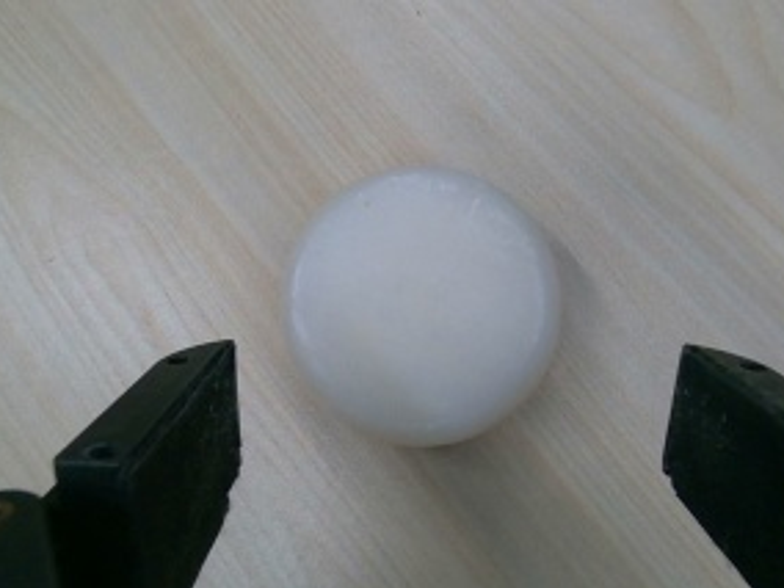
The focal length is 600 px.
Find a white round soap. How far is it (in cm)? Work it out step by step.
Location: (426, 307)
Edges: (327, 209), (520, 402)
Apparent size = sqrt((520 - 327)^2 + (402 - 209)^2) = 273 px
Real size: about 6.1 cm
Depth = focal length * real size / apparent size = 600 * 6.1 / 273 = 13.4 cm
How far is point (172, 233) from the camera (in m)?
0.173
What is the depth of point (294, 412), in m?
0.167
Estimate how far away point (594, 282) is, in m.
0.165
